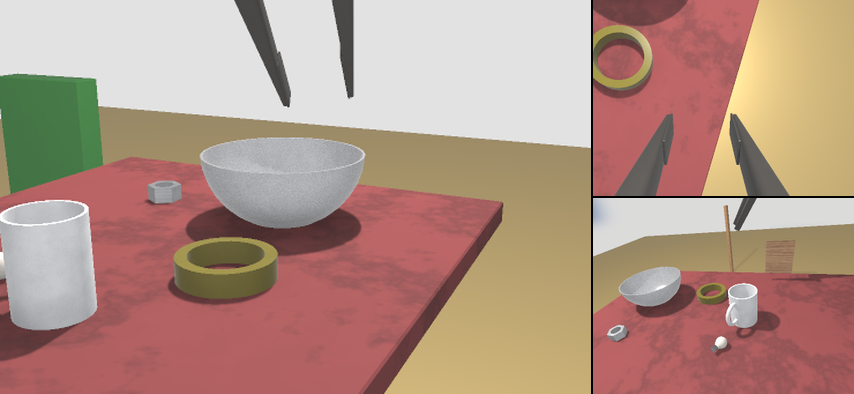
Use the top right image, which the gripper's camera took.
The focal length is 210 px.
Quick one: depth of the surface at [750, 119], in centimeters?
Approximately 116.3 centimeters.

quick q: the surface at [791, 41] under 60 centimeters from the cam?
No

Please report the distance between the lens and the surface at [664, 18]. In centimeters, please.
Estimated at 36.2 centimeters.

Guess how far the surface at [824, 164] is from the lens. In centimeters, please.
123.8 centimeters or so.

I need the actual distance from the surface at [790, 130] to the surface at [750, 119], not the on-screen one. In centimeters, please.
About 23.8 centimeters apart.

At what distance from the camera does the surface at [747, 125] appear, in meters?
About 1.153 meters from the camera.

